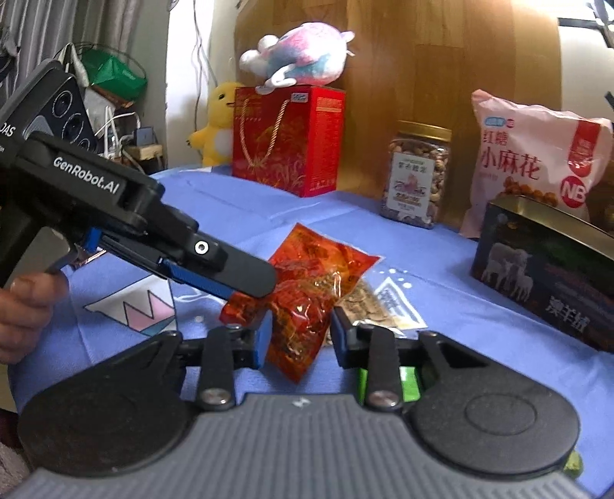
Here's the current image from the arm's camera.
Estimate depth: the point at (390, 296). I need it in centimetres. 22.9 centimeters.
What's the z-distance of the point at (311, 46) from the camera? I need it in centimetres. 38.5 centimeters.
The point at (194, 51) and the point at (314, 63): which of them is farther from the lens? The point at (194, 51).
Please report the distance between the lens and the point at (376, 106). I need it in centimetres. 47.8 centimeters.
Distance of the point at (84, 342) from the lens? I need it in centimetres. 15.7 centimeters.
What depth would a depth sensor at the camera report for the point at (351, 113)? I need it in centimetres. 51.3 centimeters.
